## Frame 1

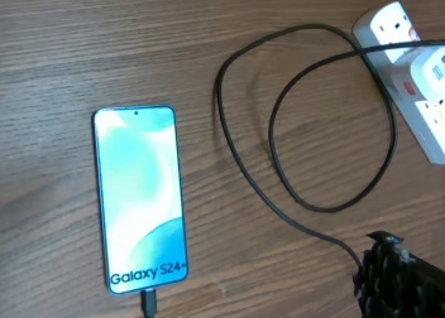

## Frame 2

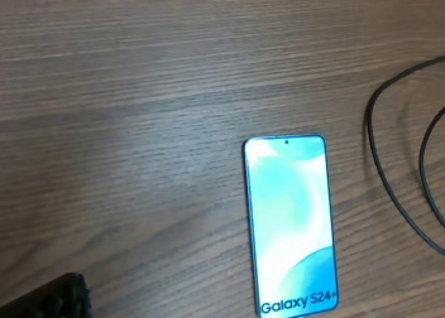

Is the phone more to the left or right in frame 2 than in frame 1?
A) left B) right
B) right
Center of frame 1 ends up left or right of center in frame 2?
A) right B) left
A) right
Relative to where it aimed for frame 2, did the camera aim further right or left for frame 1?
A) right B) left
A) right
